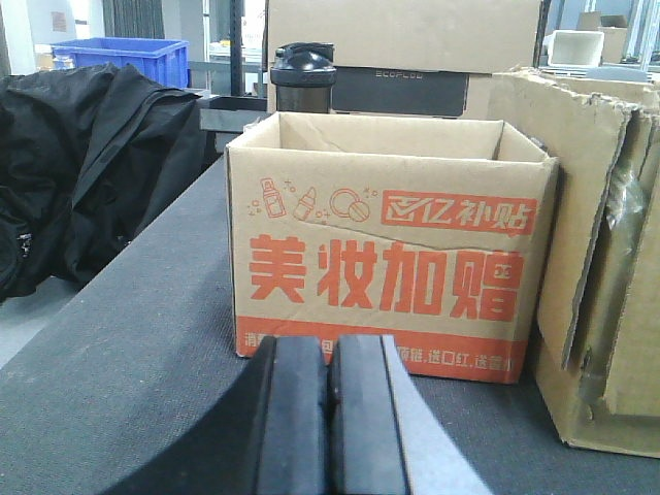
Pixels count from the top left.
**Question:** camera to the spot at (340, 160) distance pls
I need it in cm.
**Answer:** 30.1

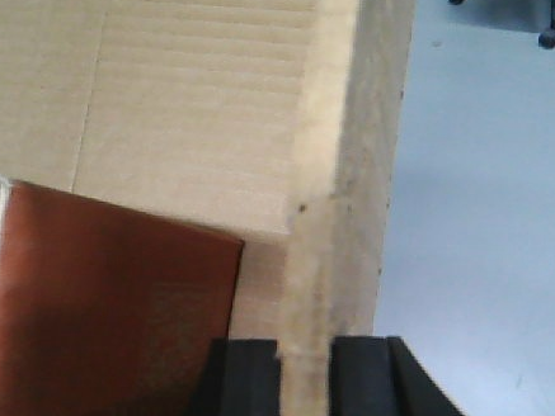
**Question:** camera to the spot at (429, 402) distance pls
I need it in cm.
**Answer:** 8.4

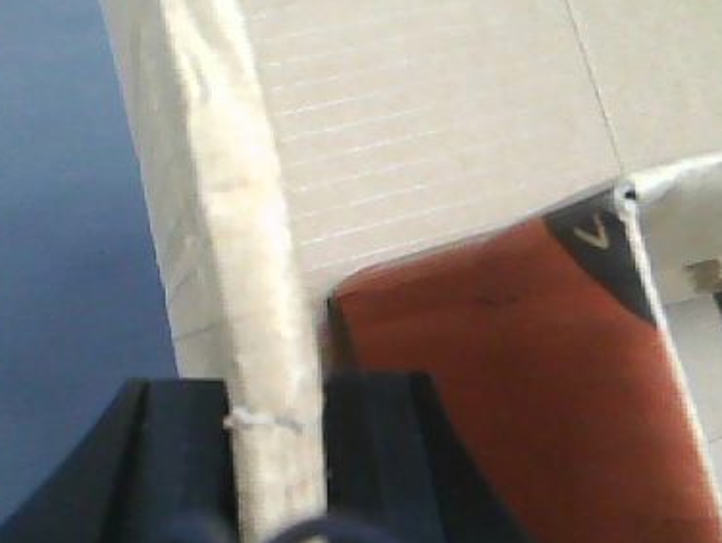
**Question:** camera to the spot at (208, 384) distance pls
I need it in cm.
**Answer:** 10.5

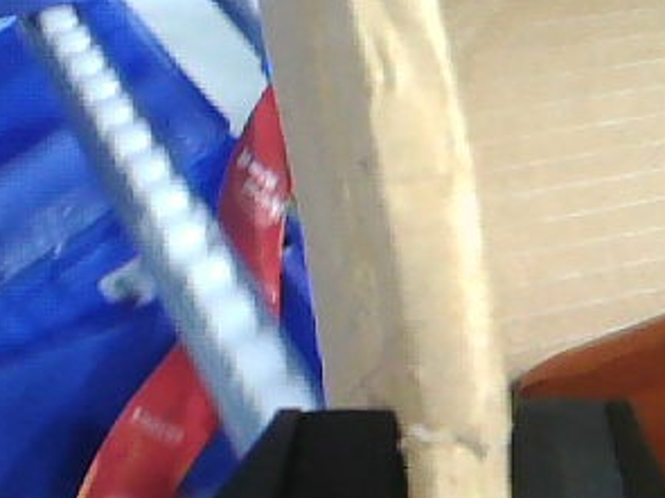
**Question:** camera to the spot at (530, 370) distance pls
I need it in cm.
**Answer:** 29.1

